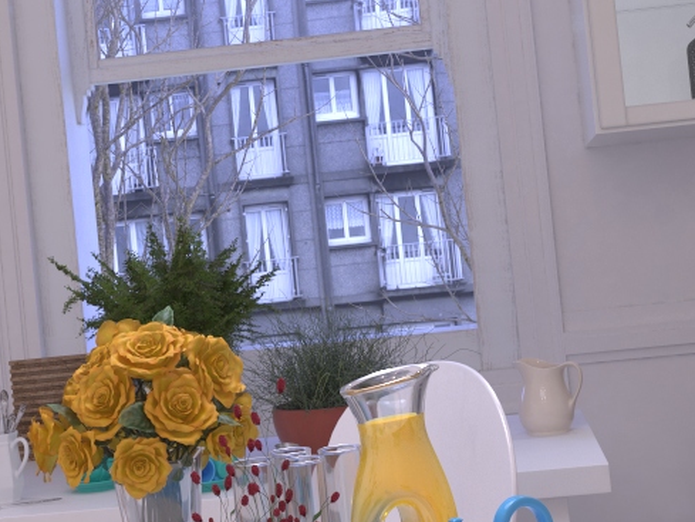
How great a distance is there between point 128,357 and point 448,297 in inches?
210

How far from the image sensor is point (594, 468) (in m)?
2.15

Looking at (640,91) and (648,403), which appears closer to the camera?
(640,91)

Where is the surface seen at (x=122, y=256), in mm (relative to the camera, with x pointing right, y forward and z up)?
(-1179, 6733, 24)

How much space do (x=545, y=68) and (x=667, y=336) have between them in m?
0.74

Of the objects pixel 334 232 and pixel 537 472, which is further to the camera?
pixel 334 232

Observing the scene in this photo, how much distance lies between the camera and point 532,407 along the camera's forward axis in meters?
2.54

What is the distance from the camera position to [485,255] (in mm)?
3217

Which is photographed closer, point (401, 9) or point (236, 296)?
point (236, 296)

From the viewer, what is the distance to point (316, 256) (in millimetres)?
6607

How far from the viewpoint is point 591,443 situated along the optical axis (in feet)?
7.82

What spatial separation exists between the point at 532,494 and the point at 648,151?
1255mm

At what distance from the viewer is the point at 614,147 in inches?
124

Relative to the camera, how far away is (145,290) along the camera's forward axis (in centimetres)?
270

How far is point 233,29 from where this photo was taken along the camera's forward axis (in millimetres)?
3403

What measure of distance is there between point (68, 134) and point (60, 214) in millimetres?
212

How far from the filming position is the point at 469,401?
1.86 metres

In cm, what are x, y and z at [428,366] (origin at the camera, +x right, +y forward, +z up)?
(8, 128, -11)

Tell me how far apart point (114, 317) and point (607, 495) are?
4.35 ft

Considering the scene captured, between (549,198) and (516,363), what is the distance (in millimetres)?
695

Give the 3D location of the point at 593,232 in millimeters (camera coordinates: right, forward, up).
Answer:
(621, 3148, 72)

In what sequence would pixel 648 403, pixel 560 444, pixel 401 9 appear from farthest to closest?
pixel 401 9
pixel 648 403
pixel 560 444

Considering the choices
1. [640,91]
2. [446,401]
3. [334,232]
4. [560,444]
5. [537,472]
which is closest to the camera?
[446,401]
